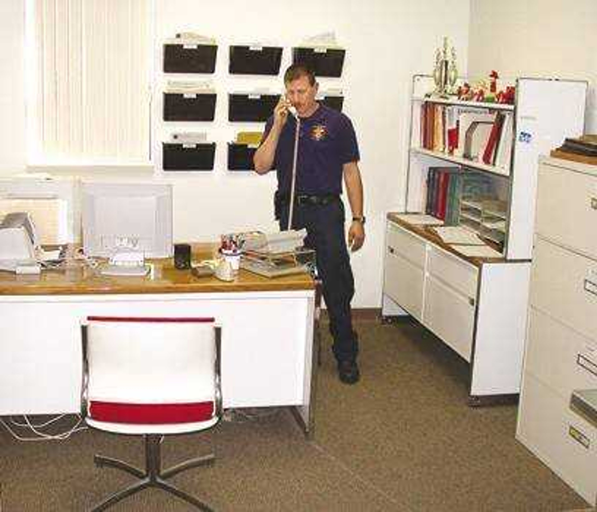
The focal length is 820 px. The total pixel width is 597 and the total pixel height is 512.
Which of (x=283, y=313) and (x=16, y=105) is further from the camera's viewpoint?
(x=16, y=105)

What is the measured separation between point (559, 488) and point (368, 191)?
8.75 feet

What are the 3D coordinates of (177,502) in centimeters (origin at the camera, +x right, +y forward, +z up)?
(-48, 329, -98)

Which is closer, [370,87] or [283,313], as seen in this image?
[283,313]

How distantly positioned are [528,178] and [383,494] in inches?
67.5

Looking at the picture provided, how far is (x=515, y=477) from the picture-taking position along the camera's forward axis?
140 inches

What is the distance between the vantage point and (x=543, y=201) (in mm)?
3656

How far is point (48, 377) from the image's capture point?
12.0ft

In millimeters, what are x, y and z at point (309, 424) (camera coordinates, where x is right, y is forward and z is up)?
(52, 3826, -784)

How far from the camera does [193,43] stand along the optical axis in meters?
5.07

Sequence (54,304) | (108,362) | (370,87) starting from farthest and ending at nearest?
(370,87), (54,304), (108,362)

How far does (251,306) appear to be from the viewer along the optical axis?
3736mm

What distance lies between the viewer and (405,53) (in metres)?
5.50

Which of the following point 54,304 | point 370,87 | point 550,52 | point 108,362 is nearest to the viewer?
point 108,362

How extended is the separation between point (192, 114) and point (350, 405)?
2.14 metres

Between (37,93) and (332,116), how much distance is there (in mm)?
1858

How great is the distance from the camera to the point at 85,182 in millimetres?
3688

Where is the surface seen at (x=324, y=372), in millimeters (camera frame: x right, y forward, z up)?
(148, 4727, -672)

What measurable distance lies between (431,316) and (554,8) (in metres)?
1.86

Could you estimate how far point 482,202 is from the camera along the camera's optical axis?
183 inches

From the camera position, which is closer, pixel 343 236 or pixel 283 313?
pixel 283 313

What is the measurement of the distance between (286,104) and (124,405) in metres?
2.08

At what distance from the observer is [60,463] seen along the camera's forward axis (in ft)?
11.7
